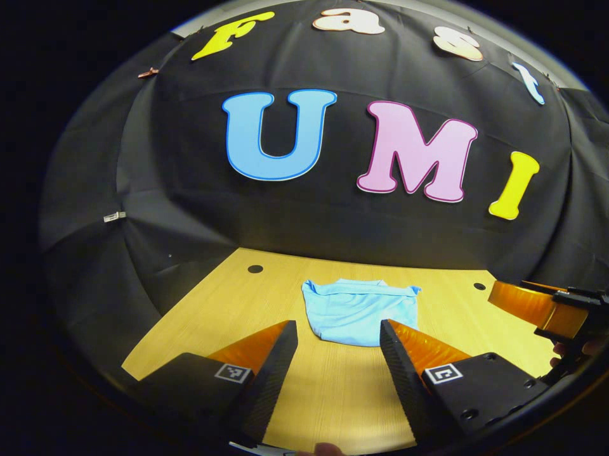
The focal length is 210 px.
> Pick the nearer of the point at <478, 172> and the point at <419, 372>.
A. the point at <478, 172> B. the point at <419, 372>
B. the point at <419, 372>
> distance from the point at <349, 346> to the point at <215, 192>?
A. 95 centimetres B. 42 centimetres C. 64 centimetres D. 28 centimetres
C. 64 centimetres
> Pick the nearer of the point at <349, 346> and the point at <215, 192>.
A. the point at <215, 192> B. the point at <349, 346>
B. the point at <349, 346>
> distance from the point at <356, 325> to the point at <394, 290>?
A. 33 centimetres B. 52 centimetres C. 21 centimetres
C. 21 centimetres
